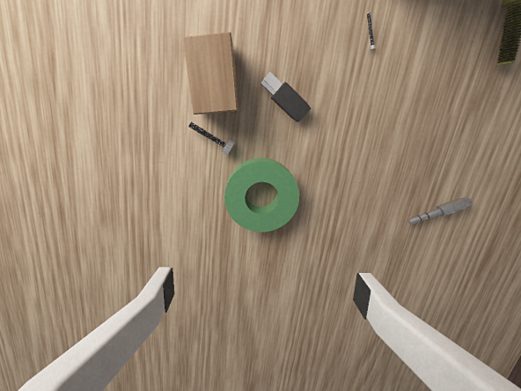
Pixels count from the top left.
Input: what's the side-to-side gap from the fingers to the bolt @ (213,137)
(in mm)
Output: 41 millimeters to the left
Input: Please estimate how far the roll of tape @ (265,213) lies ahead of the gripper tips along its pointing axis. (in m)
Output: about 0.102 meters
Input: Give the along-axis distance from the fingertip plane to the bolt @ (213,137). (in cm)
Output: about 10.9 centimeters
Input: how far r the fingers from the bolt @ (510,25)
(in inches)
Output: about 10.8 inches
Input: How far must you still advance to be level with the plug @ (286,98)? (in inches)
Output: about 4.1 inches
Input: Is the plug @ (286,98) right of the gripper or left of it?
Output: right
